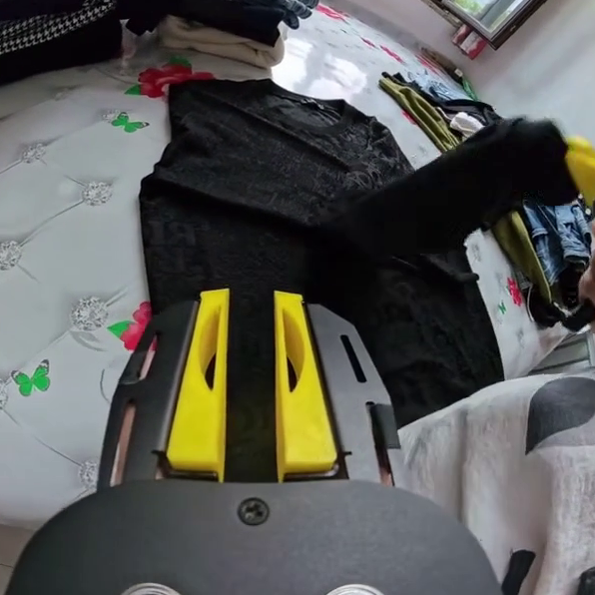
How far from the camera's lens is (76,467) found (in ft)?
0.511

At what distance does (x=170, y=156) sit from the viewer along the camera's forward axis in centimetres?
28.0

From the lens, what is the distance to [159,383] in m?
0.073

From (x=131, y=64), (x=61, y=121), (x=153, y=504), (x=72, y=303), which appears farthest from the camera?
(x=131, y=64)

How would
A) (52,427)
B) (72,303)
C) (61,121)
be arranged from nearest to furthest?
1. (52,427)
2. (72,303)
3. (61,121)

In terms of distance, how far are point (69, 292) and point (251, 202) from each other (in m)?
0.218

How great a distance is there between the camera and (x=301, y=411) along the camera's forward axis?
7.4 centimetres

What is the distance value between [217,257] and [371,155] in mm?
361

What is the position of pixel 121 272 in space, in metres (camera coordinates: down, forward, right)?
(-0.024, 0.233, -0.168)

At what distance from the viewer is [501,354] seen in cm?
47.2

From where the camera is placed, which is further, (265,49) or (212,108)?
(265,49)

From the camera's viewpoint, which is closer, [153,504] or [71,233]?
[153,504]

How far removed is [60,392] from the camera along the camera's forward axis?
0.565ft

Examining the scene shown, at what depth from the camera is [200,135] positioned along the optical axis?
30.4 cm

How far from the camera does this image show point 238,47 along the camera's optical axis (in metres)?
0.410

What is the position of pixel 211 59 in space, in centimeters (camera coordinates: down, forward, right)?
(-46.9, 41.2, -15.4)

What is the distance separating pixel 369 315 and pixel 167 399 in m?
0.301

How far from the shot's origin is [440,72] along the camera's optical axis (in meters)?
1.421

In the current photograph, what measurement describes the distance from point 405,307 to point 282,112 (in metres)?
0.369

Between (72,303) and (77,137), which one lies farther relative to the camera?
(77,137)

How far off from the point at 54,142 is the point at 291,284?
35.3cm

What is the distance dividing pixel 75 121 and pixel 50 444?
39.0cm

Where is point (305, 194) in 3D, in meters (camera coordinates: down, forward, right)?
(-0.137, 0.359, 0.013)
